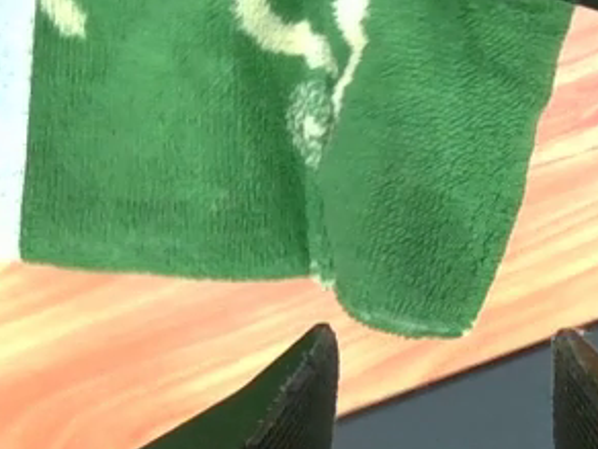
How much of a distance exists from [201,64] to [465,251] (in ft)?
0.242

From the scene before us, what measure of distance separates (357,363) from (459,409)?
1.35 inches

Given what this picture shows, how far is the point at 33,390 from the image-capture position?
0.245 m

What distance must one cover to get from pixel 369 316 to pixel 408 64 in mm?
58

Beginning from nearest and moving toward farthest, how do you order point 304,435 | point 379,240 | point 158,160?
1. point 304,435
2. point 379,240
3. point 158,160

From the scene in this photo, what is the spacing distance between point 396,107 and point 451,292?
0.144 ft

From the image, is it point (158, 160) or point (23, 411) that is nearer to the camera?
point (158, 160)

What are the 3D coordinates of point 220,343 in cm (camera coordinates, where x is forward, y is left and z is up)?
(23.6, 2.2, -3.4)

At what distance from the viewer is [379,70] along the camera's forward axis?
0.172 metres

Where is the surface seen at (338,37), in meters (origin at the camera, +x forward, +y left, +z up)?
(0.178, -0.009, 0.041)

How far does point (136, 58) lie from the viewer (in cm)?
19.3

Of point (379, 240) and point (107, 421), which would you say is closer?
point (379, 240)

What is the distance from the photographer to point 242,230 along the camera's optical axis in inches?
7.97

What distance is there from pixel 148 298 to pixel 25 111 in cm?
6.2

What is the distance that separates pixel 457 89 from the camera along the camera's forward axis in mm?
171

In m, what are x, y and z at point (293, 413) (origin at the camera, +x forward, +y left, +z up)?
(0.110, 0.000, -0.026)

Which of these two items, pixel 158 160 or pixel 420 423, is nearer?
pixel 158 160

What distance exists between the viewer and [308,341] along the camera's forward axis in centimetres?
14.1

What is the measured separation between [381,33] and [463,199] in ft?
0.132

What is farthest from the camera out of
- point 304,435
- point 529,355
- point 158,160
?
point 529,355

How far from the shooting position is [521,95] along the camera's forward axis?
6.87 inches

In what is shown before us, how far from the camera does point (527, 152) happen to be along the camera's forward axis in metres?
0.179

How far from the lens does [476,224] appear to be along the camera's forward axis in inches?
7.03
